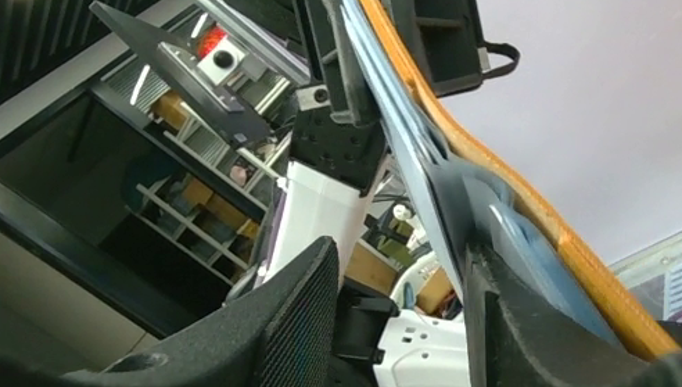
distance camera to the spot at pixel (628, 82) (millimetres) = 604
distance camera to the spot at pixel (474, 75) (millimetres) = 224
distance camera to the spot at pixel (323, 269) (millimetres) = 129
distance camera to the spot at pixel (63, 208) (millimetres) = 4320
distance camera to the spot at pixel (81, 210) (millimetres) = 4369
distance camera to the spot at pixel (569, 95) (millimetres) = 645
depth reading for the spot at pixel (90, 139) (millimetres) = 4520
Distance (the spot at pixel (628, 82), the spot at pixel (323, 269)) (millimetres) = 585
